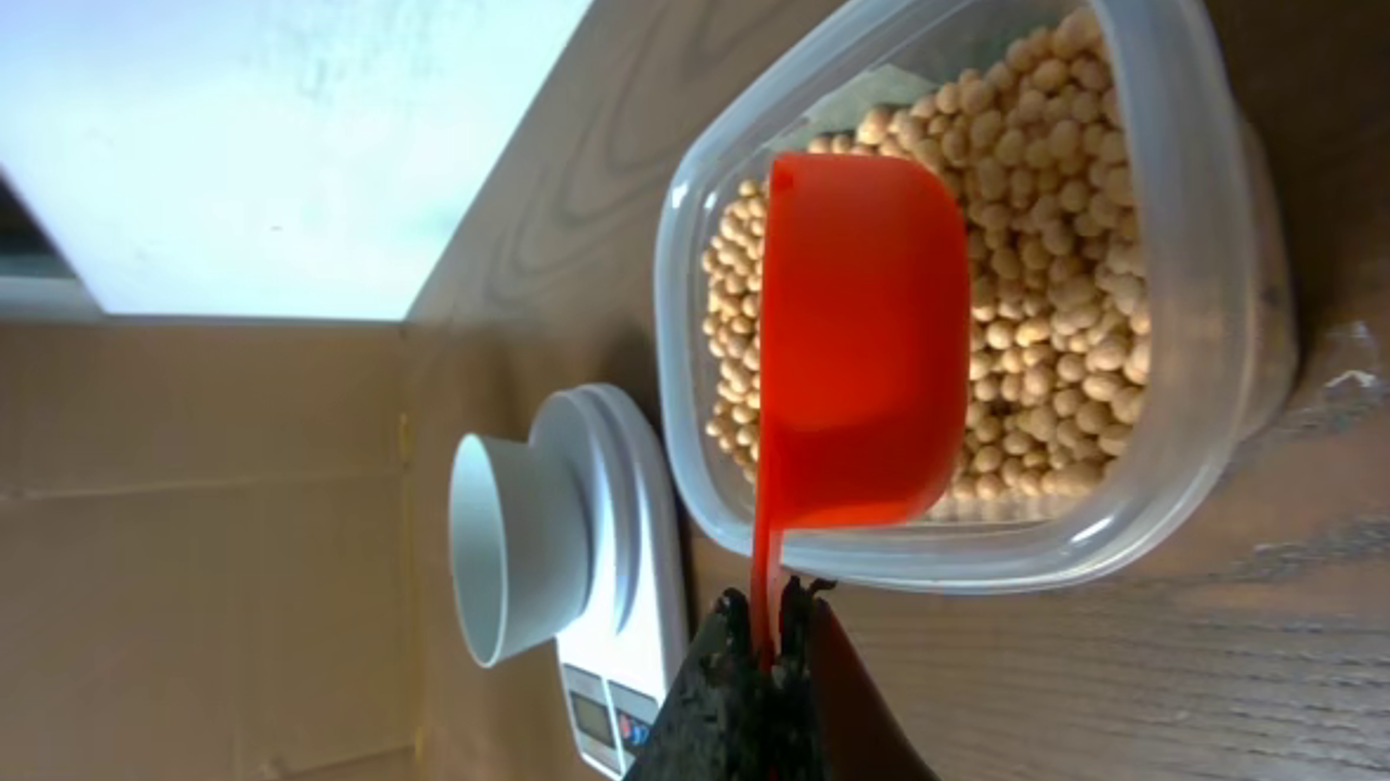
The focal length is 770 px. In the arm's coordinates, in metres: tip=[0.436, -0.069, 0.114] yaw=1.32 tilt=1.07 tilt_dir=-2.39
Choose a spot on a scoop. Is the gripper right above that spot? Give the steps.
Scoop: at (867, 277)
Where the gripper would land: (1245, 576)
Gap right in the image ≈ 0.002 m
Gap up in the image ≈ 0.051 m
Image right, in the arm's axes = (cos(yaw), sin(yaw)) = (cos(1.32), sin(1.32)) = (0.248, 0.969)
Image up, in the arm's axes = (-sin(yaw), cos(yaw)) = (-0.969, 0.248)
Move = gap right × image right + gap up × image up = 0.002 × (0.248, 0.969) + 0.051 × (-0.969, 0.248) = (-0.049, 0.015) m
New position = tip + move = (0.436, -0.069) + (-0.049, 0.015) = (0.387, -0.054) m
Length of the move = √((-0.049)² + 0.015²) = 0.051 m
Lined up (within 0.02 m)? 0.051 ≥ 0.02, so no
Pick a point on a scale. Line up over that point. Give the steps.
Scale: at (621, 647)
Where the gripper would land: (1245, 576)
Gap right in the image ≈ -0.291 m
Gap up in the image ≈ -0.078 m
Image right, in the arm's axes = (cos(yaw), sin(yaw)) = (cos(1.32), sin(1.32)) = (0.248, 0.969)
Image up, in the arm's axes = (-sin(yaw), cos(yaw)) = (-0.969, 0.248)
Move = gap right × image right + gap up × image up = -0.291 × (0.248, 0.969) + (-0.078) × (-0.969, 0.248) = (0.003, -0.301) m
New position = tip + move = (0.436, -0.069) + (0.003, -0.301) = (0.439, -0.370) m
Length of the move = √(0.003² + (-0.301)²) = 0.301 m
Lined up already (within 0.02 m)? 0.301 ≥ 0.02, so no
